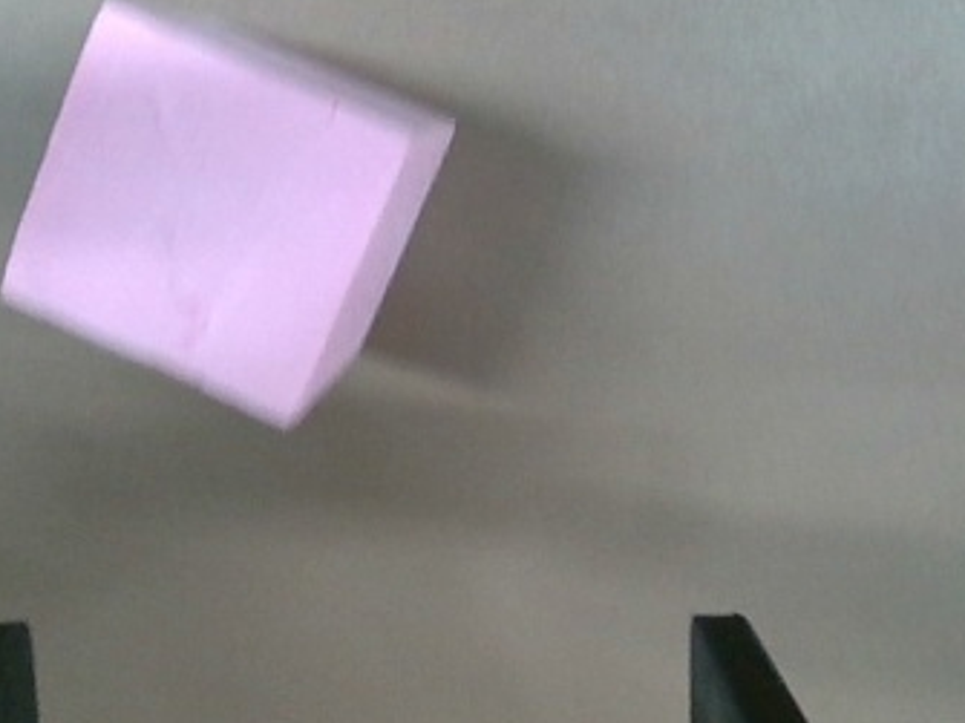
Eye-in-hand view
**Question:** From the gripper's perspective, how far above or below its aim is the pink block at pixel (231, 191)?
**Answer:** 6.1 cm up relative to the gripper axis.

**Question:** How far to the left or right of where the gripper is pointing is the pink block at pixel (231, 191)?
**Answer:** 2.8 cm left.

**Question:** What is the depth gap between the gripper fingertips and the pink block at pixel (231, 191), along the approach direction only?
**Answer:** About 5.5 cm.

